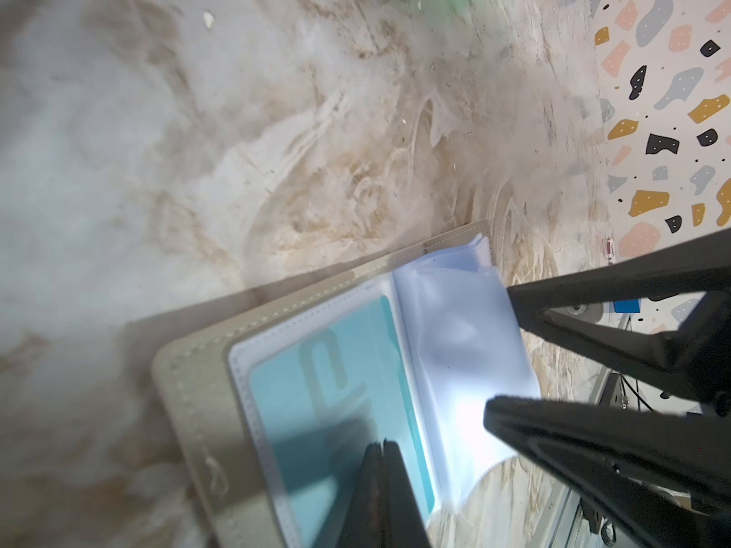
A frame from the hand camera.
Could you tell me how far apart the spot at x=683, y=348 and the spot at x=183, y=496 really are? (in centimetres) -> 16.0
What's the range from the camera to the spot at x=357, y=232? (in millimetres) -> 112
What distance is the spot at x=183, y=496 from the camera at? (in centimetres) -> 7.0
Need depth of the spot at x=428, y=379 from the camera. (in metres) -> 0.117
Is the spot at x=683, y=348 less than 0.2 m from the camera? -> yes
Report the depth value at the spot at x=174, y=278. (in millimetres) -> 73
